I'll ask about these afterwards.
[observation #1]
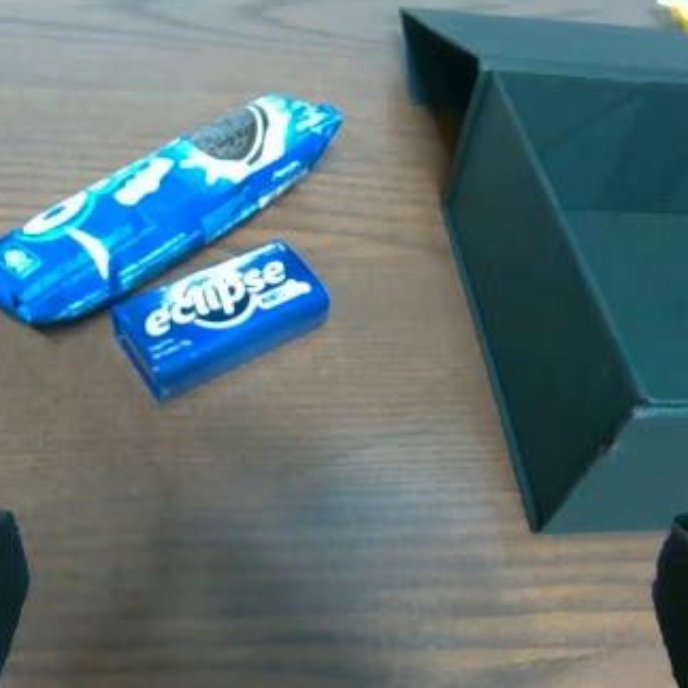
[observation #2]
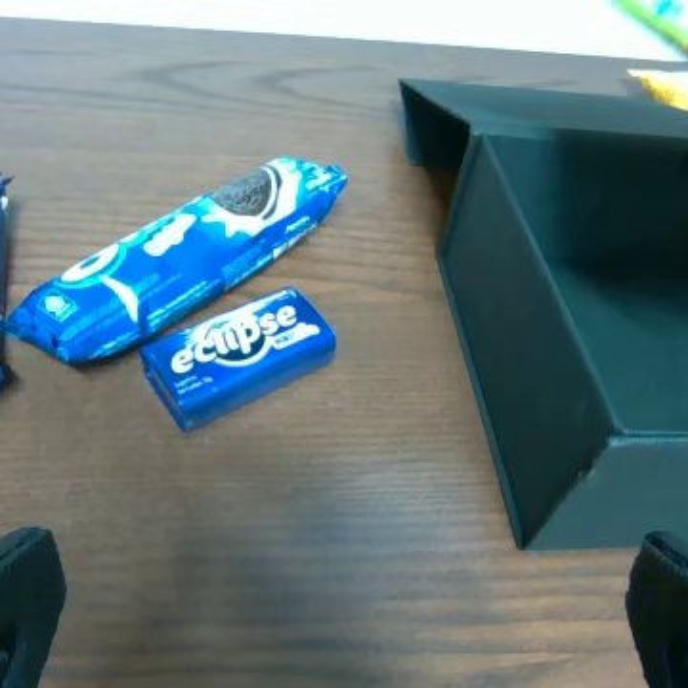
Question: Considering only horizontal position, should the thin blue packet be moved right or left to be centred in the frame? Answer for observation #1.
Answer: right

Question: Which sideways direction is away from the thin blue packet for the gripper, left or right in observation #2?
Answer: right

